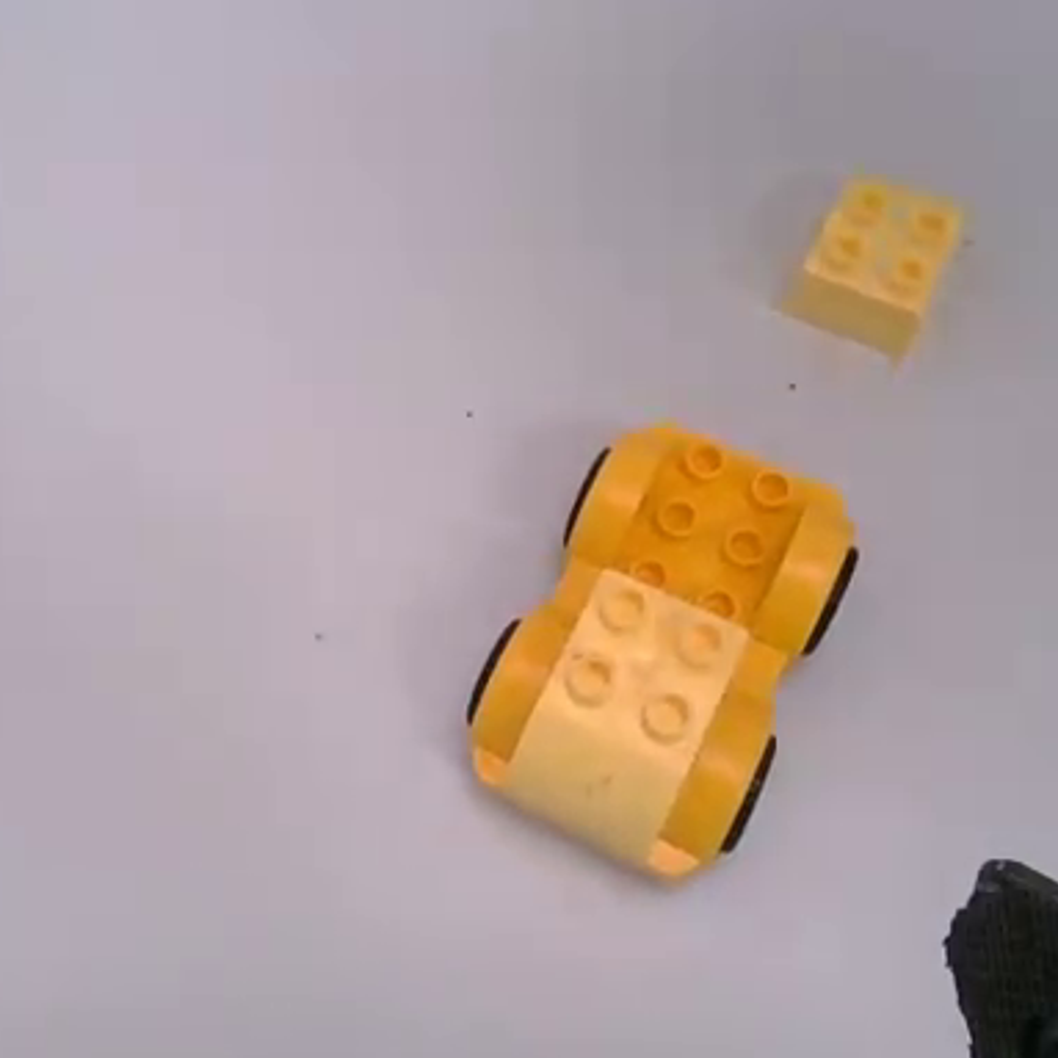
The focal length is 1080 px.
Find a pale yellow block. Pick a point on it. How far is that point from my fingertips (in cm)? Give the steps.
Where the fingertips would meet: pixel (429, 918), depth: about 9.5 cm
Pale yellow block: pixel (871, 274), depth: about 27.0 cm
Forward = object depth - fingertip depth = 27.0 - 9.5 = 17.5 cm
Right of the fingertips: about 11.2 cm
Down from the fingertips: about -9.8 cm
Distance = sqrt(forward^2 + right^2 + down^2) = sqrt(17.5^2 + 11.2^2 + (-9.8)^2) = 23.0 cm
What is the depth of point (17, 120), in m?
0.347
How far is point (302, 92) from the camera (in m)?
0.341
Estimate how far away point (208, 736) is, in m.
0.255
